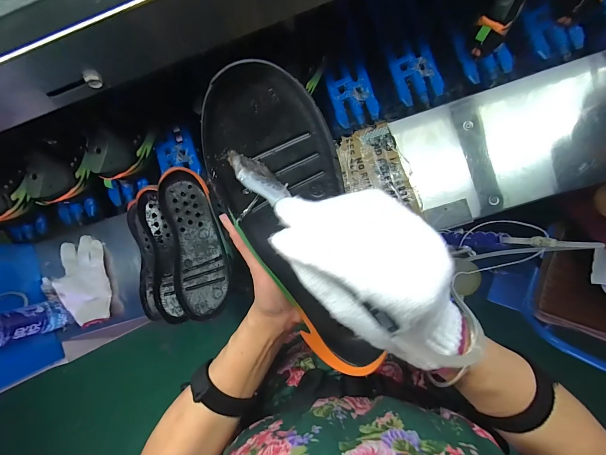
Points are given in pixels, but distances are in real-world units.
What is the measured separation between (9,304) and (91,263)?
162mm

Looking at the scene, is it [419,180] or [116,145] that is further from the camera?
[419,180]

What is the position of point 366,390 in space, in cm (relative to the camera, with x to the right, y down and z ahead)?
(6.7, 17.1, 30.3)

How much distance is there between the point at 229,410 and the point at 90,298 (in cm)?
49.6

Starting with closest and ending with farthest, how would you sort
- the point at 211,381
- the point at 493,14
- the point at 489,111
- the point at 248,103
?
the point at 248,103
the point at 211,381
the point at 493,14
the point at 489,111

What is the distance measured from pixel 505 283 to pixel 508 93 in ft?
2.291

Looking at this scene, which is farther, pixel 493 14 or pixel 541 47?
pixel 541 47

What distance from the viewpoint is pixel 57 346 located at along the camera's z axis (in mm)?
663

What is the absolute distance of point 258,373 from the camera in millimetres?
300

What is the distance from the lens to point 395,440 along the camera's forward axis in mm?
198

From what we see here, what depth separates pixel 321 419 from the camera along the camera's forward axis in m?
0.232

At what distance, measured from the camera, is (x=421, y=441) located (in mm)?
196

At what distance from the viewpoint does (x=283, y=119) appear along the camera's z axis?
211mm

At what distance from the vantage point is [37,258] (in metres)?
0.668

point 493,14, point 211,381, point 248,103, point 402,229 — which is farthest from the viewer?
point 493,14

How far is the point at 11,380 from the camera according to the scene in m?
0.585

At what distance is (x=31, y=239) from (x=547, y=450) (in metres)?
1.013

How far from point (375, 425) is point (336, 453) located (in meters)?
0.042

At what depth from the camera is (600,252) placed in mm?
646

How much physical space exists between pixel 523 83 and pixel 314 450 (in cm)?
131.0

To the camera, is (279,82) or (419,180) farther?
(419,180)

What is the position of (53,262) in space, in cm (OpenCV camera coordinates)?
(-57.8, 8.1, 66.6)

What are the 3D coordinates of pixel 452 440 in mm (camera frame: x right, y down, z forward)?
(103, 147, 199)
